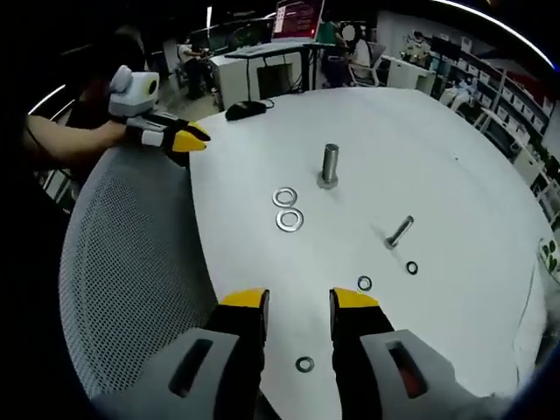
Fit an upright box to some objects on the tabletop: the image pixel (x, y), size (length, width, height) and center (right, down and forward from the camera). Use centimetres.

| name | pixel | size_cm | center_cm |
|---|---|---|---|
| large metal bolt | [391, 242] | [1.1, 1.0, 5.7] | [13.5, 2.8, 18.0] |
| large metal bolt | [327, 178] | [2.6, 1.7, 6.7] | [6.6, -5.5, 24.1] |

